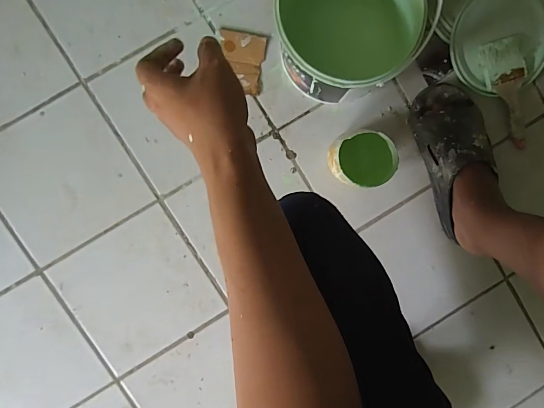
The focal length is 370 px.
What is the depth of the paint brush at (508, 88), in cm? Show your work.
Edges: (498, 39), (520, 149)
Real span across the view ≈ 18.8 cm
Span in pixels = sqrt((520 - 498)^2 + (149 - 39)^2) = 112 px
Depth = focal length * real span / span in pixels = 370 * 18.8 / 112 = 62.1 cm
